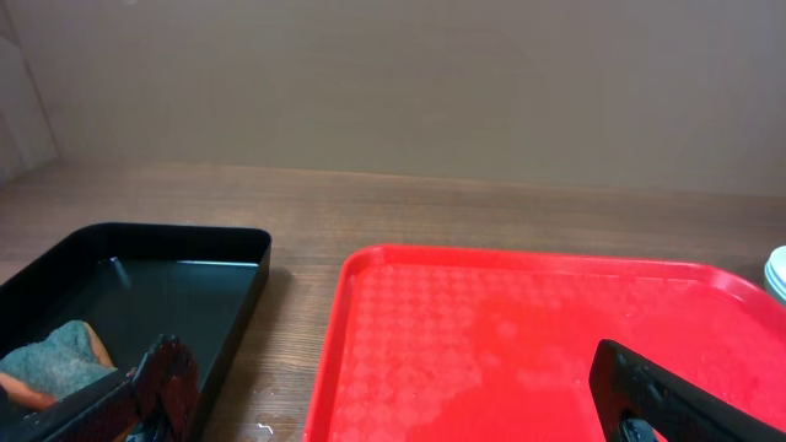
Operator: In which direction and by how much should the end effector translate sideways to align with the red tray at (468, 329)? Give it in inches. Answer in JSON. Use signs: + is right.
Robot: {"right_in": 2.5}
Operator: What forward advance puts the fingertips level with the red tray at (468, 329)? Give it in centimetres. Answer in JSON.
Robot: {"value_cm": 19.3}
